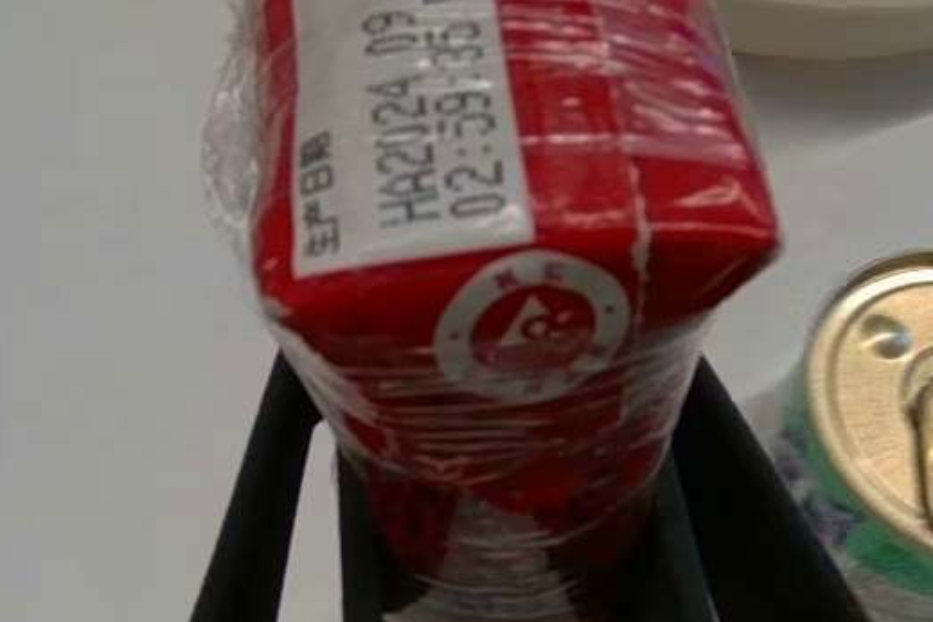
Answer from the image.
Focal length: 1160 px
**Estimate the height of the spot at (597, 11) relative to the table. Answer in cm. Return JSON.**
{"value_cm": 17.2}

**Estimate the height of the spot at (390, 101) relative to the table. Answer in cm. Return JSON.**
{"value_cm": 17.0}

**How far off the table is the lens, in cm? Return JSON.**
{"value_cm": 22.0}

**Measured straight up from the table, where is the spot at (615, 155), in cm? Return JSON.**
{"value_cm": 17.2}

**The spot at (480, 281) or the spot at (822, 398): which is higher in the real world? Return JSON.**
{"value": "spot at (480, 281)"}

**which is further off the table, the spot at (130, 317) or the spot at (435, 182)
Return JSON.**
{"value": "spot at (435, 182)"}

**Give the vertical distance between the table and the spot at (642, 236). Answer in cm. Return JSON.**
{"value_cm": 17.1}

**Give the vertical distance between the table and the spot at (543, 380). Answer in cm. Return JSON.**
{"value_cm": 16.0}

